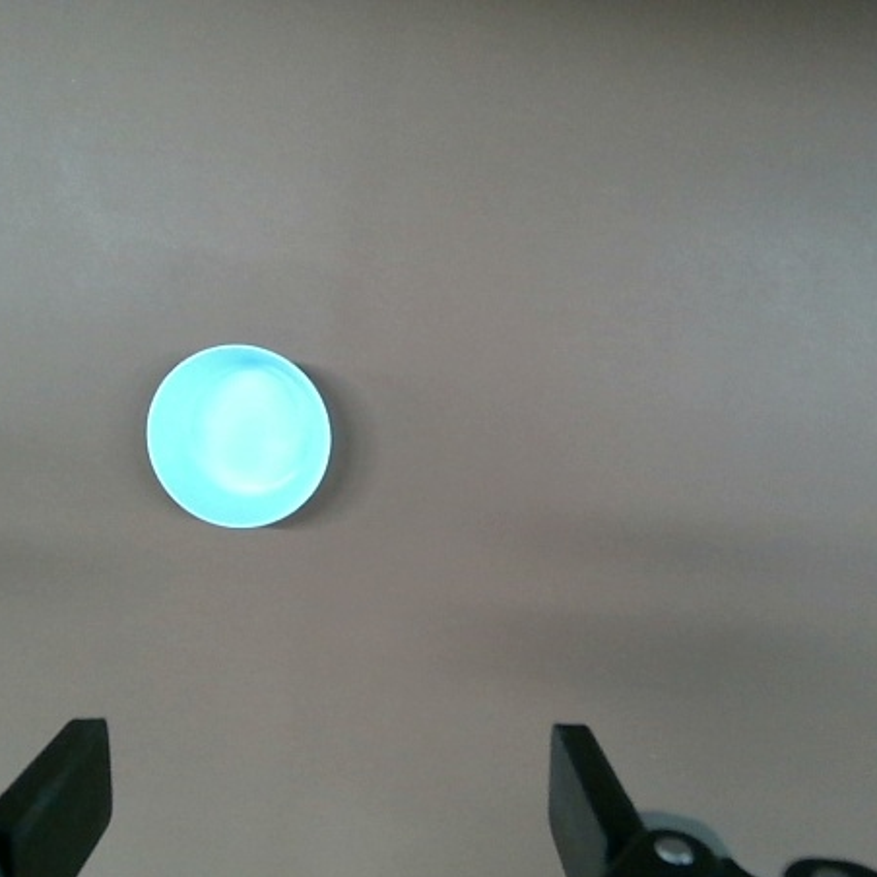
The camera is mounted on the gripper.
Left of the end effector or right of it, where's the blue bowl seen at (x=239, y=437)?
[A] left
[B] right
A
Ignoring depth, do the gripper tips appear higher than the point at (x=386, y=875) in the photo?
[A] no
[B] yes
B
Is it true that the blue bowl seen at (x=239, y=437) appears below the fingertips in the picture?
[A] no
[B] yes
A
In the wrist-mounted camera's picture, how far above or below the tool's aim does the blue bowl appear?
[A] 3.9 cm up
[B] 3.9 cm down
A
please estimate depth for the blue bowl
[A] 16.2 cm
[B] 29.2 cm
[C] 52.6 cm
C
